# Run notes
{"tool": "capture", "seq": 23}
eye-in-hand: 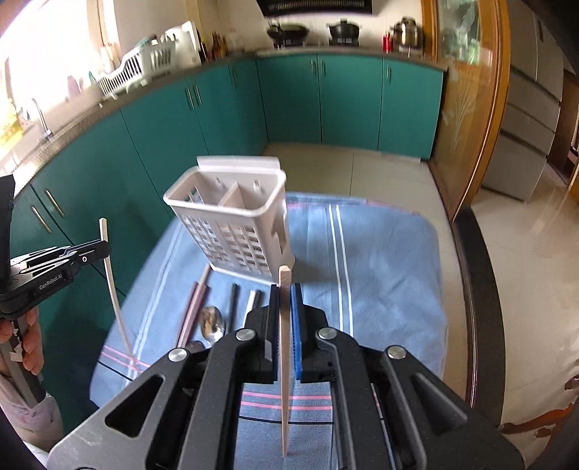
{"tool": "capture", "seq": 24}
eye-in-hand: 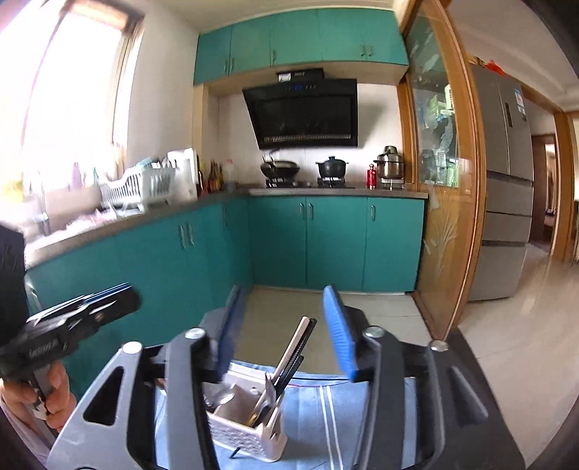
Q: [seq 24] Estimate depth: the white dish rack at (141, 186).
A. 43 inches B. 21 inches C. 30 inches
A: C
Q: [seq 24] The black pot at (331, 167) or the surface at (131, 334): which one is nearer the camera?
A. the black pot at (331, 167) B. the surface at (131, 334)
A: B
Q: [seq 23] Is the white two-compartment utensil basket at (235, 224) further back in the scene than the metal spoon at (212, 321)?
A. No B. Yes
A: A
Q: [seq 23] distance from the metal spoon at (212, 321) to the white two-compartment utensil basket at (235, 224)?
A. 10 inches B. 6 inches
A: B
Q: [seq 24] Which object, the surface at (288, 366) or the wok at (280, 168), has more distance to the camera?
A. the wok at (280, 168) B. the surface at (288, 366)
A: A
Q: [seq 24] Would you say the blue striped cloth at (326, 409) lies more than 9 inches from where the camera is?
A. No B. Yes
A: B
